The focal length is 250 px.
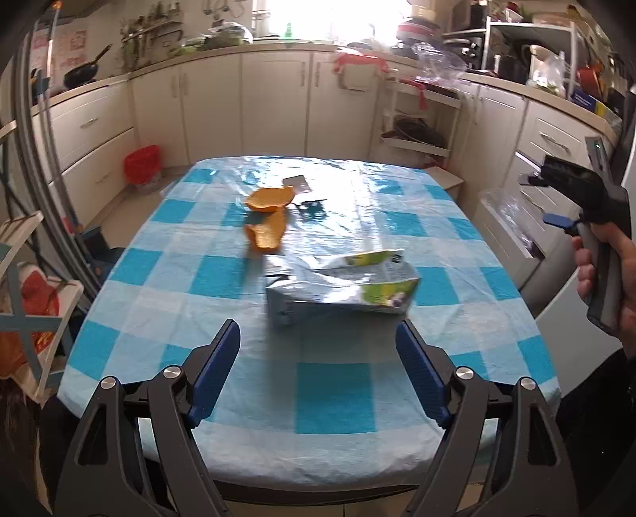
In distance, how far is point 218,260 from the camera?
249mm

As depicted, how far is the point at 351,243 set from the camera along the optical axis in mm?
285

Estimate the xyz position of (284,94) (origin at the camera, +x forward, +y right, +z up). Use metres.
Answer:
(1.067, -0.169, 0.863)

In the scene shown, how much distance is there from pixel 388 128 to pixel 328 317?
45.82 inches

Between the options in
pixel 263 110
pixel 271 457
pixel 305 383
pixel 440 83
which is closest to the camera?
pixel 271 457

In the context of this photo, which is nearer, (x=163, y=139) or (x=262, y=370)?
(x=262, y=370)

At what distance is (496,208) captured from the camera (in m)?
0.67

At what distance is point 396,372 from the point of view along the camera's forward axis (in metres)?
0.17

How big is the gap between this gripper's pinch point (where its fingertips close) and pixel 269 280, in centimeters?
5.3

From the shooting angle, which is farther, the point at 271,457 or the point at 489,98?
the point at 489,98

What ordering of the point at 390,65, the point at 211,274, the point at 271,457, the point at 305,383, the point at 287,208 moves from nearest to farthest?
the point at 271,457 → the point at 305,383 → the point at 211,274 → the point at 287,208 → the point at 390,65

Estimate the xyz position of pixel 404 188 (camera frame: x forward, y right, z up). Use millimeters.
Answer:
(405, 157, 125)

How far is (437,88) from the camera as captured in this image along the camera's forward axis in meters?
0.82

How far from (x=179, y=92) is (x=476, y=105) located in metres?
1.52

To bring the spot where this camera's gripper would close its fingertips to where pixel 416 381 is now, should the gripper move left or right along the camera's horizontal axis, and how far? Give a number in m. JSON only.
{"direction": "right", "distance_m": 0.041}

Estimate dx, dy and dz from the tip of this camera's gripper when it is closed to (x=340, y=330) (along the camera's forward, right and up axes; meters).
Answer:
(0.067, 0.020, -0.024)

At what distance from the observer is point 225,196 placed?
347mm

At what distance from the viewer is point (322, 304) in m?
0.17

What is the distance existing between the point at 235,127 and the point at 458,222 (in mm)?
1275

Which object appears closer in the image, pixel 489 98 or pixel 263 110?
pixel 489 98

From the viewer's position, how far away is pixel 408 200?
37.5 centimetres

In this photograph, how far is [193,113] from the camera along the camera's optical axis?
42.70 inches

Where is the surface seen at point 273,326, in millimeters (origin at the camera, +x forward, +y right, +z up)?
(196, -36, -56)

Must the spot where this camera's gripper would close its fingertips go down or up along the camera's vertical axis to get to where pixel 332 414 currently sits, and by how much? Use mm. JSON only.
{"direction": "down", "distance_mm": 72}

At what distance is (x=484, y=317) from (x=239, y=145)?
1.41 metres

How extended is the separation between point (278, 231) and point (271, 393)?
0.565ft

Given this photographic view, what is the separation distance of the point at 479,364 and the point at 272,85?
1.37 m
